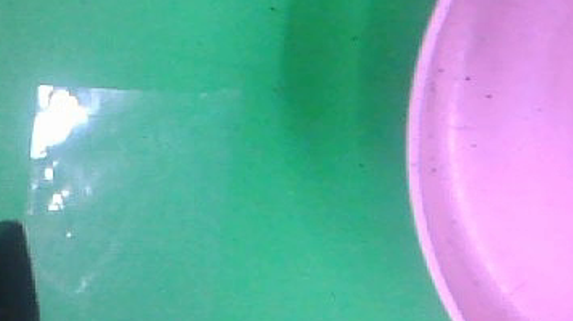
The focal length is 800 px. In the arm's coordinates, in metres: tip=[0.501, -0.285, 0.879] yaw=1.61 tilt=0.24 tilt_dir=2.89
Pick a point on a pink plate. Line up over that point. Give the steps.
Pink plate: pixel (530, 125)
Where the gripper would land: (260, 110)
Gap right in the picture ≈ 0.079 m
Gap up in the picture ≈ -0.003 m
Picture right, in the arm's axes = (cos(yaw), sin(yaw)) = (cos(1.61), sin(1.61)) = (-0.039, 0.999)
Picture up, in the arm's axes = (-sin(yaw), cos(yaw)) = (-0.999, -0.039)
Move = gap right × picture right + gap up × picture up = 0.079 × (-0.039, 0.999) + (-0.003) × (-0.999, -0.039) = (0.000, 0.079) m
New position = tip + move = (0.501, -0.285) + (0.000, 0.079) = (0.501, -0.206) m
Length of the move = √(0.000² + 0.079²) = 0.079 m
Lined up to begin with (within 0.02 m)? 0.079 ≥ 0.02, so no
